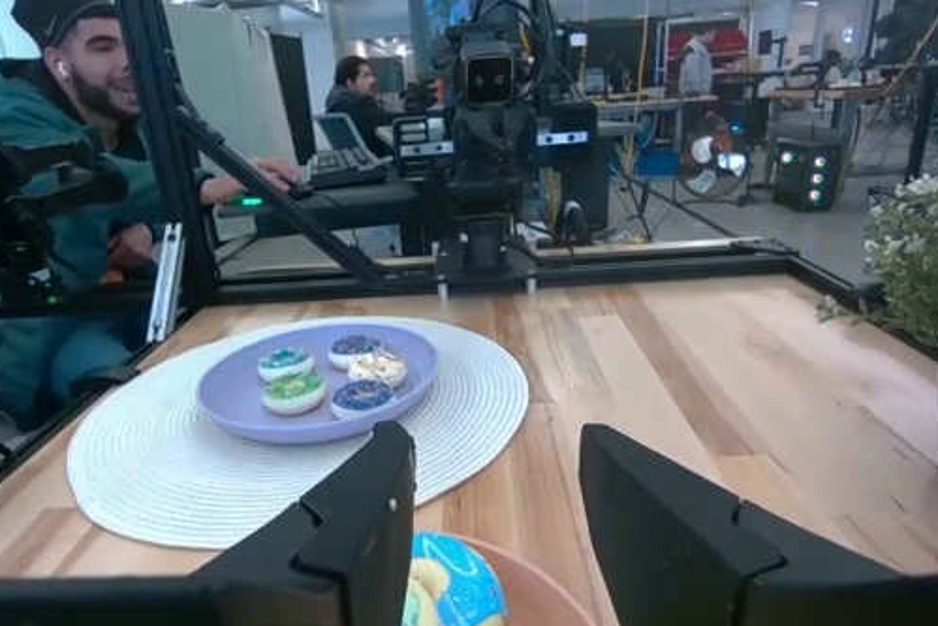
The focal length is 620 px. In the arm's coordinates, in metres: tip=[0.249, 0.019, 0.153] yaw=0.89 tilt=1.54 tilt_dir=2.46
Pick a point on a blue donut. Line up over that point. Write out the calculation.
Blue donut: pixel (469, 594)
Where the gripper would land: below the picture
Gap right in the picture ≈ -0.001 m
Gap up in the picture ≈ 0.103 m
Picture right, in the arm's axes = (cos(yaw), sin(yaw)) = (cos(0.89), sin(0.89)) = (0.629, 0.777)
Picture up, in the arm's axes = (-sin(yaw), cos(yaw)) = (-0.777, 0.629)
Move = gap right × picture right + gap up × picture up = -0.001 × (0.629, 0.777) + 0.103 × (-0.777, 0.629) = (-0.081, 0.064) m
Target = tip + move = (0.249, 0.019) + (-0.081, 0.064) = (0.168, 0.083) m
Length of the move = √((-0.081)² + 0.064²) = 0.103 m
Lined up before the move (within 0.02 m)? 0.103 ≥ 0.02, so no
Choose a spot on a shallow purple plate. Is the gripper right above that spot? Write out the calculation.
Shallow purple plate: pixel (226, 393)
Where the gripper would land: below the picture
Gap right in the picture ≈ -0.188 m
Gap up in the picture ≈ 0.348 m
Picture right, in the arm's axes = (cos(yaw), sin(yaw)) = (cos(0.89), sin(0.89)) = (0.629, 0.777)
Picture up, in the arm's axes = (-sin(yaw), cos(yaw)) = (-0.777, 0.629)
Move = gap right × picture right + gap up × picture up = -0.188 × (0.629, 0.777) + 0.348 × (-0.777, 0.629) = (-0.389, 0.073) m
Target = tip + move = (0.249, 0.019) + (-0.389, 0.073) = (-0.140, 0.092) m
Length of the move = √((-0.389)² + 0.073²) = 0.396 m
Lined up (within 0.02 m)? 0.396 ≥ 0.02, so no
